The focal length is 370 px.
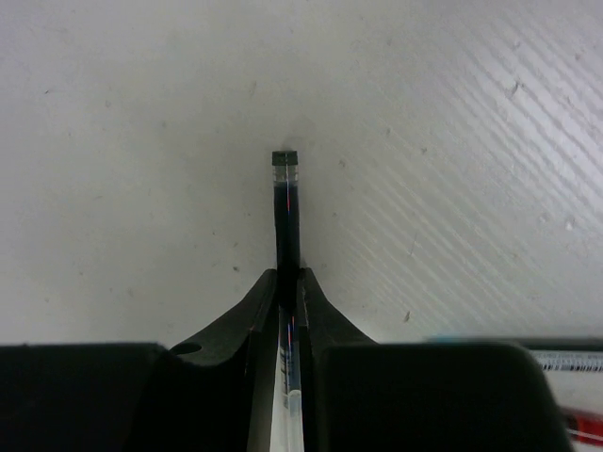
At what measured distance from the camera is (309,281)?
12.7 cm

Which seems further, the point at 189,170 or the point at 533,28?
the point at 189,170

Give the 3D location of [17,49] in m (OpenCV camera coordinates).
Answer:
(-0.120, -0.075, 0.154)

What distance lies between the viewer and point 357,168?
0.135 m

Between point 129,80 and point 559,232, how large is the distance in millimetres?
169

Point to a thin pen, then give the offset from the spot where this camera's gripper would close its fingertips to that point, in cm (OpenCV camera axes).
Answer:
(286, 202), offset (-0.1, -2.9, -1.0)

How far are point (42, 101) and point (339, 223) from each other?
0.450 ft

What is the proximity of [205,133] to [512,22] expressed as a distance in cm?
11.0

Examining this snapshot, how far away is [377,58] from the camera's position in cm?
12.5

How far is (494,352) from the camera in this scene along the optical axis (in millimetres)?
34

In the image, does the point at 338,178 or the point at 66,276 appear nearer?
the point at 338,178

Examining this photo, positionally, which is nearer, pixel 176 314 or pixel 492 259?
pixel 492 259

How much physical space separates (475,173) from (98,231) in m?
0.159

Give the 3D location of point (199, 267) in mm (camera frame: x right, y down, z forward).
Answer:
(-45, 17, 162)

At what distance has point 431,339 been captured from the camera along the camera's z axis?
0.482ft

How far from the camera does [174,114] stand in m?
0.146

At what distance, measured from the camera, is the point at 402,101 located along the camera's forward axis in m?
0.126

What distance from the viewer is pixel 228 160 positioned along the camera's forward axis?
0.478 ft
